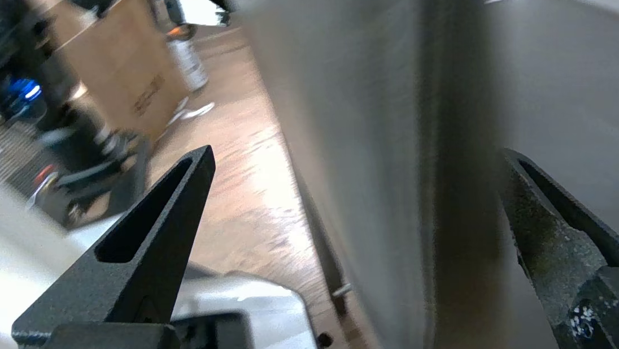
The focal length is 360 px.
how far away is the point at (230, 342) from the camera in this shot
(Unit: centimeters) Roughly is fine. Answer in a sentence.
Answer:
The camera sees the point at (230, 342) at a depth of 59 centimeters.
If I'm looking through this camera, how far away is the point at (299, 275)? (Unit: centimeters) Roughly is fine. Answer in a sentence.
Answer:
Measured from the camera, the point at (299, 275) is 90 centimeters away.
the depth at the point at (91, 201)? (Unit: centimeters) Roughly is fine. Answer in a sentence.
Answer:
The point at (91, 201) is at a depth of 54 centimeters.
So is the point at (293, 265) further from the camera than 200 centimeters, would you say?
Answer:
no
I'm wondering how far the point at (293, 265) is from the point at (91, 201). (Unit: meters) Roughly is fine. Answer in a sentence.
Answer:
The vector from the point at (91, 201) to the point at (293, 265) has a length of 0.51 meters.
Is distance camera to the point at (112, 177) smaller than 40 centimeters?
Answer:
no
